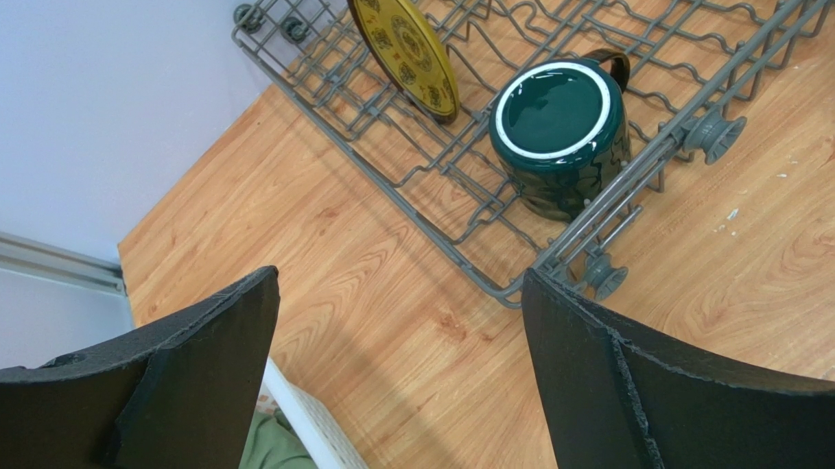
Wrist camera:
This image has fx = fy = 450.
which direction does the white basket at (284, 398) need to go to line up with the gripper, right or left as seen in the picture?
right
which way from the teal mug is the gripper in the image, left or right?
left
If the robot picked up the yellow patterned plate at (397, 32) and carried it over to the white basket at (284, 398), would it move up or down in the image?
down
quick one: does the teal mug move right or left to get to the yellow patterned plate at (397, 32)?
left
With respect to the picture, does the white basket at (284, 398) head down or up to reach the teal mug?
up
